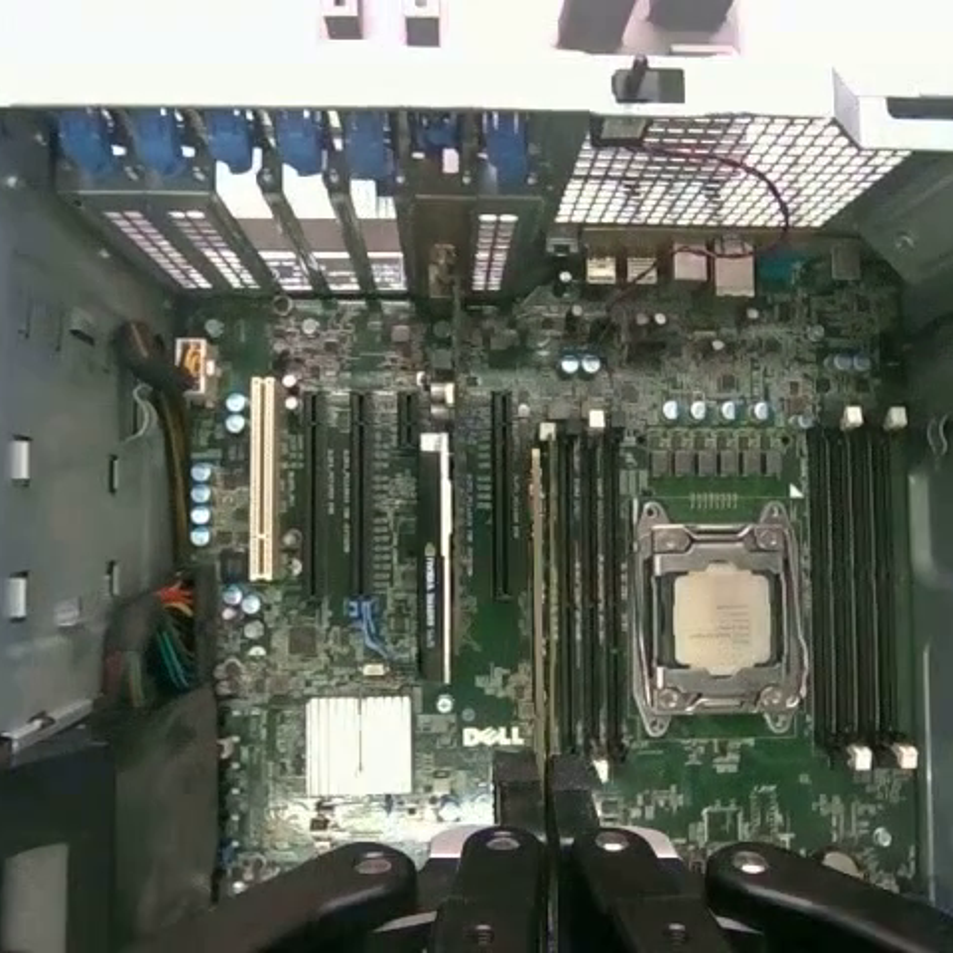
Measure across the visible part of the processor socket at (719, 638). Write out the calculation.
Actual size ≈ 8.1 cm
Opposite edges: (719, 525), (719, 711)
Apparent size = 711 - 525 = 186 px
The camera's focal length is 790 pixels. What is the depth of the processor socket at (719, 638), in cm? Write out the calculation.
Depth = focal length × actual size / apparent size = 790 × 8.1 / 186 = 34.4 cm
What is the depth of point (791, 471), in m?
0.35
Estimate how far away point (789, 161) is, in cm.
26.4
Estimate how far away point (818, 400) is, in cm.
35.7
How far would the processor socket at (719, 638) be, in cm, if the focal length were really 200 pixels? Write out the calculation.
Depth = focal length × actual size / apparent size = 200 × 8.1 / 186 = 8.7 cm
